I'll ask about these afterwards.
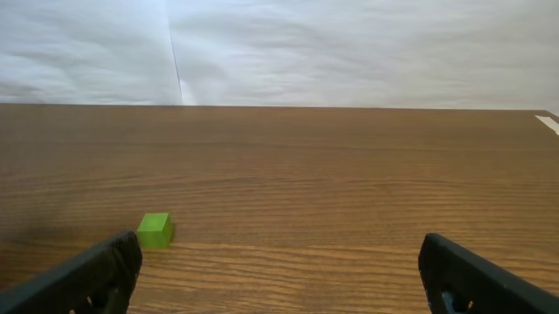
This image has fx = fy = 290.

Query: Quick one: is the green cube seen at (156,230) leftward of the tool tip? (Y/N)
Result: Y
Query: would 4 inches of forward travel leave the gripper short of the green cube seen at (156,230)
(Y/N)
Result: Y
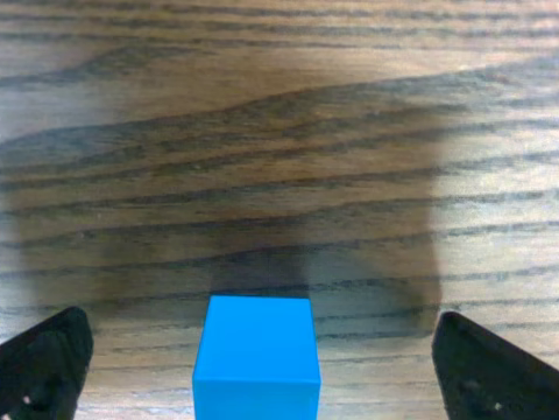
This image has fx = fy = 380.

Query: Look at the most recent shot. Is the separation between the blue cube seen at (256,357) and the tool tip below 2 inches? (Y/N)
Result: Y
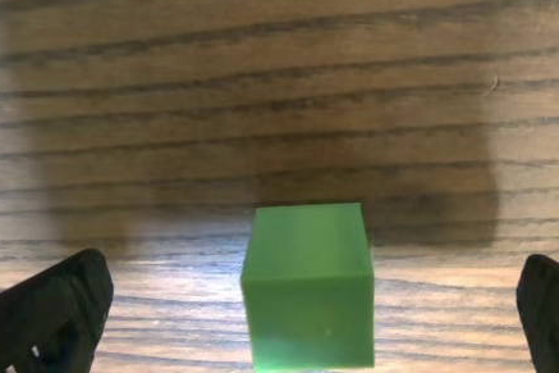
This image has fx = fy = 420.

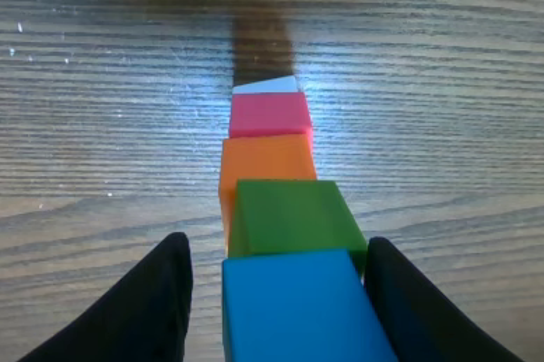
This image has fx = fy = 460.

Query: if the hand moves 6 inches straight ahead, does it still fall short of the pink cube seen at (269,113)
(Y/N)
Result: N
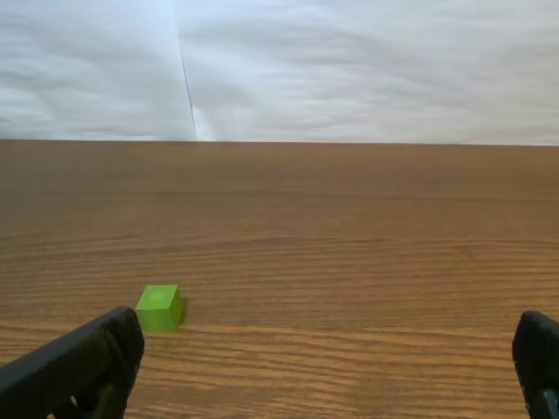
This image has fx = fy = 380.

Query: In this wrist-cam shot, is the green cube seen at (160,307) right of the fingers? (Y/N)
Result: N
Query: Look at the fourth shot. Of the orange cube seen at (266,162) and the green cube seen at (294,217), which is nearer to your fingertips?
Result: The green cube
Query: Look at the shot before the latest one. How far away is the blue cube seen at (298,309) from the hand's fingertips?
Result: Around 0.9 inches
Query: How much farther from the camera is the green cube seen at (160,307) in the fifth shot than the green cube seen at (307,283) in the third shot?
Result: 8.3 inches
